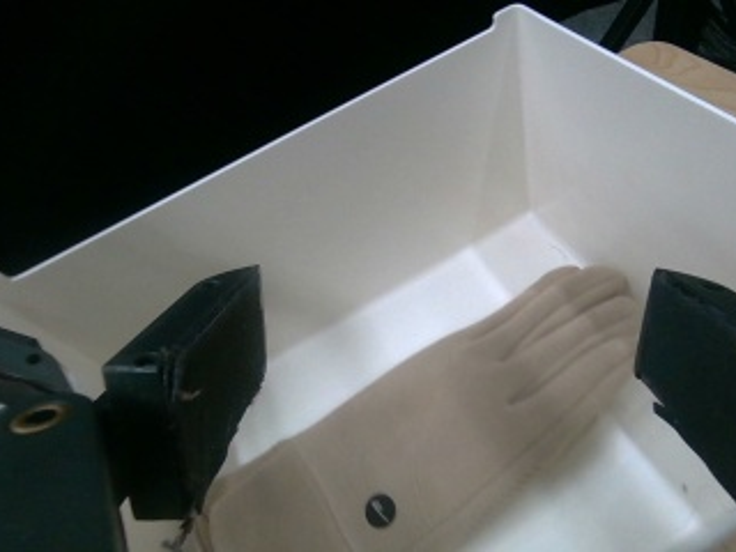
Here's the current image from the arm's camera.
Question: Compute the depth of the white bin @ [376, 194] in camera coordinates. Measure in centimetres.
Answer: Approx. 27.7 centimetres.

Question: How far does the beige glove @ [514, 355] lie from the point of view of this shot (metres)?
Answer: Approx. 0.253 metres.

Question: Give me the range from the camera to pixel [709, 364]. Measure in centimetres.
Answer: Approx. 7.6 centimetres.

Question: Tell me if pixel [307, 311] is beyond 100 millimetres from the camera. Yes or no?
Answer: Yes.

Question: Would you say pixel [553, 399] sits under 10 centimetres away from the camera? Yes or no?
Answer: No.

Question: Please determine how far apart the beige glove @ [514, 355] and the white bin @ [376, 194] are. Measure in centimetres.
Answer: Approx. 11.4 centimetres.

